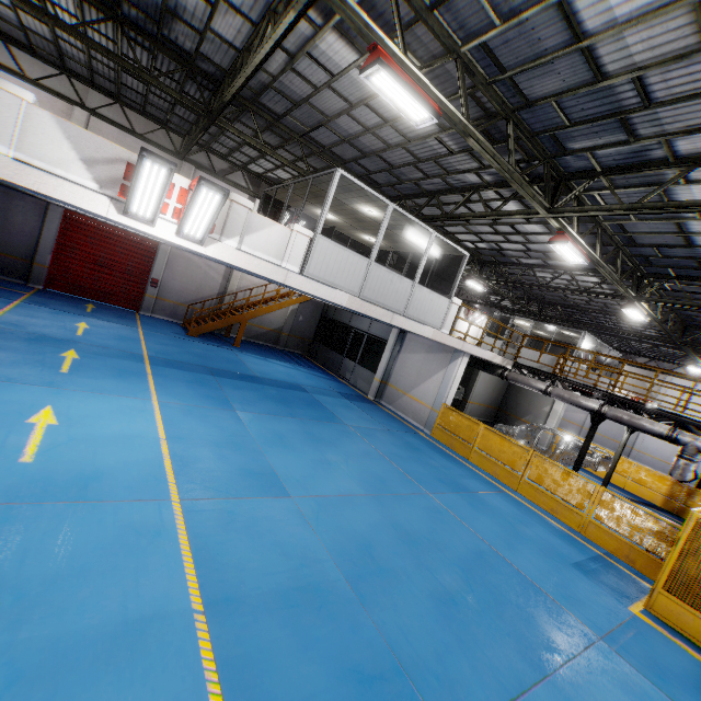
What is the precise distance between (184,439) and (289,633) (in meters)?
4.57

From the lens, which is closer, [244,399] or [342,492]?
[342,492]

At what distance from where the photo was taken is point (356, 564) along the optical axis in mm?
5461

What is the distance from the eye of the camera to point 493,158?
7934mm

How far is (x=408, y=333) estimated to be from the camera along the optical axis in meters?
17.3

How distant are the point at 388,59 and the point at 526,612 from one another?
377 inches

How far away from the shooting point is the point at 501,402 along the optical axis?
24062mm

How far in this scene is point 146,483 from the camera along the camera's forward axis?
558 centimetres

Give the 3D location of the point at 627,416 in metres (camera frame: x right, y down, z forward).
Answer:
(9.57, 2.29, 12.13)

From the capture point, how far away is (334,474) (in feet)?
26.8

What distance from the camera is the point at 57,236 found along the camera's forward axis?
15789 millimetres

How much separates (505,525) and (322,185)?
10.9 m

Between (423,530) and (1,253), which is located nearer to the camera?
(423,530)

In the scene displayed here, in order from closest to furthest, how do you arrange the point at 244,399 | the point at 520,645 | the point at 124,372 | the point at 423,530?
the point at 520,645 → the point at 423,530 → the point at 124,372 → the point at 244,399

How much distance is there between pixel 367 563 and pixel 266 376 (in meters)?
10.3

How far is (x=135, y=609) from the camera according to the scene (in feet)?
11.9

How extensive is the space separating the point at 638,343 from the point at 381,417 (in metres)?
25.0

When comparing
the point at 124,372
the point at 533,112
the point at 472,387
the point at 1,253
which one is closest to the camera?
the point at 533,112

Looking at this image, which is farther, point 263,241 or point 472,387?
point 472,387

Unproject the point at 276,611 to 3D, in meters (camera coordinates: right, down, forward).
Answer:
(-0.88, 3.11, 4.18)

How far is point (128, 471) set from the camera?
18.7 ft

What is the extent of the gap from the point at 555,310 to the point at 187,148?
25.0m

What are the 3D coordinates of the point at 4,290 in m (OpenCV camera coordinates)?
(-13.34, -2.30, 13.53)
